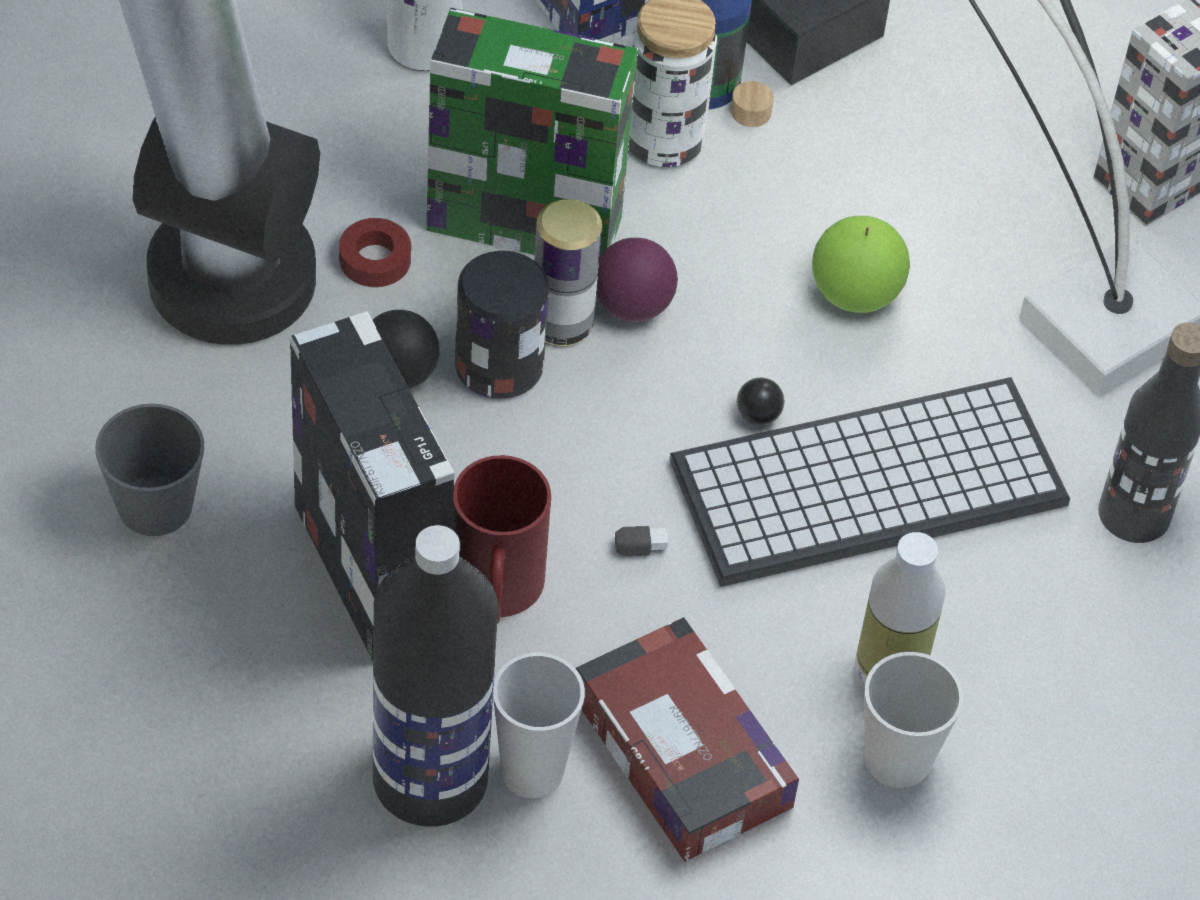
Operator: Distance of the jar located at x=672, y=80 from the lens, in meters?
Robot: 2.82
Operator: How far is the keyboard located at x=867, y=480 from me, looking through this camera, in meters?
Robot: 2.71
Operator: Calculate the distance from the bottle located at x=1155, y=445 to the cup located at x=536, y=721. (Unit: meters)
Robot: 0.53
Operator: The cup located at x=536, y=721 — depth, in meters?
Robot: 2.53
Operator: Distance between the spot at pixel x=1103, y=356 and the jar located at x=672, y=80 please
(Unit: meters)
Robot: 0.43
Operator: For this image, determine the depth of the bottle located at x=1155, y=445. (Unit: meters)
Robot: 2.60
Operator: How far away does the spot at pixel x=406, y=453 sit from the point where this was shot, in meters?
Robot: 2.44
